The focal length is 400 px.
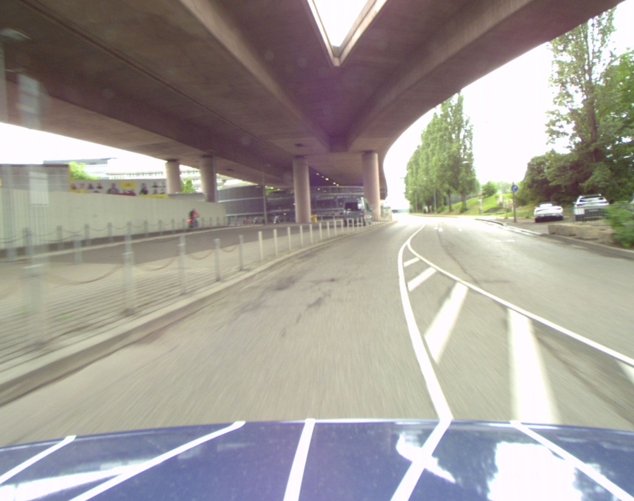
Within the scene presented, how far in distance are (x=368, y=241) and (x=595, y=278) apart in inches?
461

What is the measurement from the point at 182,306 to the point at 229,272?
4.42 meters

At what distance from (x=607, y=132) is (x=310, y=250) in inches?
1291

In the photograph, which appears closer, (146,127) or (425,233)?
(425,233)

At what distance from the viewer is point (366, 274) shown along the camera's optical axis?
10.1 m

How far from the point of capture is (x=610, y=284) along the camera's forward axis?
802 cm

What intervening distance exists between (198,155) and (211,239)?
29428 mm

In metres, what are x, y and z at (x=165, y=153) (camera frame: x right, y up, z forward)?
(-17.73, 11.31, 45.49)

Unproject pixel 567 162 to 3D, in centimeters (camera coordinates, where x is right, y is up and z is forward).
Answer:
(2435, 861, 3887)

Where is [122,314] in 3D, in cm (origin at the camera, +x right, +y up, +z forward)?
(-301, -98, 623)

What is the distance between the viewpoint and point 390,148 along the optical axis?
6615 centimetres

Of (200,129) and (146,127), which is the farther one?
(200,129)

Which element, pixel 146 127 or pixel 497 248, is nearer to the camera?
pixel 497 248

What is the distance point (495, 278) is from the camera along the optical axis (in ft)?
29.7

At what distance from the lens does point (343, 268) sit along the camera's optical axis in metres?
11.1

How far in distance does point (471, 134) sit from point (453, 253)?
6544 centimetres

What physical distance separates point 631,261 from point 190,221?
81.0 ft

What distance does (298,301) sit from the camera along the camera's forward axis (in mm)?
7863

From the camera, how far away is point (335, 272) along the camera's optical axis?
10.6m

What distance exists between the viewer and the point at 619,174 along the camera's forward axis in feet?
115

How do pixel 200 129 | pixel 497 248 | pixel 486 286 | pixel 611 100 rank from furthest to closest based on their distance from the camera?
pixel 200 129, pixel 611 100, pixel 497 248, pixel 486 286

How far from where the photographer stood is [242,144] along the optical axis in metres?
55.2

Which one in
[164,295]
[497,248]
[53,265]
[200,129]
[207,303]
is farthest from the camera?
[200,129]
